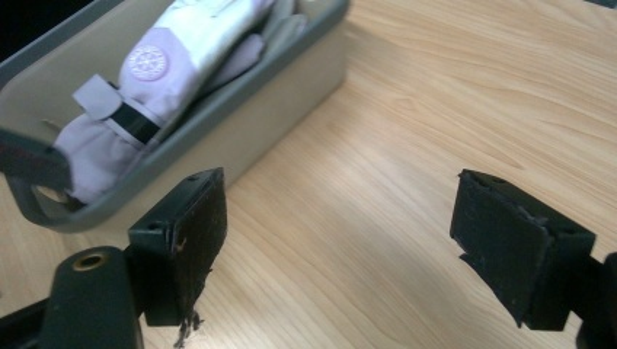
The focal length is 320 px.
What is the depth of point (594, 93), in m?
0.251
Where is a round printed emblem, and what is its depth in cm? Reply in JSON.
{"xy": [146, 57], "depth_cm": 24.0}
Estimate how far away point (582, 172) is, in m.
0.225
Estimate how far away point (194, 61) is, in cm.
22.9
